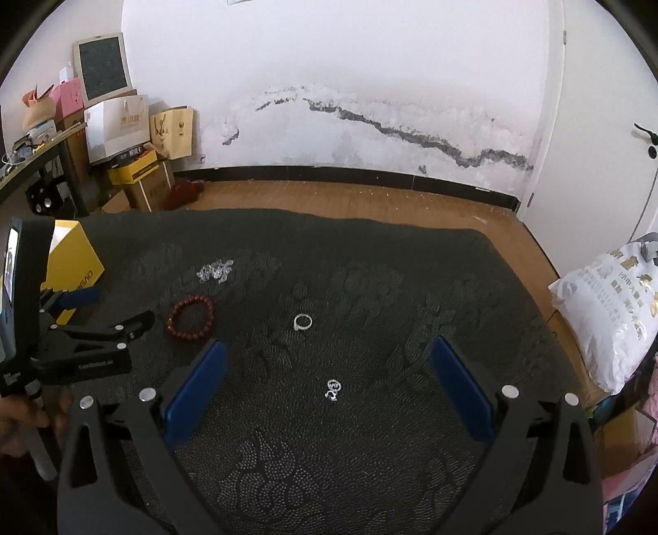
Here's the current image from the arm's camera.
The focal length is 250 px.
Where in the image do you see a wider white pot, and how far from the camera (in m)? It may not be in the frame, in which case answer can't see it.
can't see it
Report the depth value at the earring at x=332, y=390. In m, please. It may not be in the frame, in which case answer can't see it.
0.21
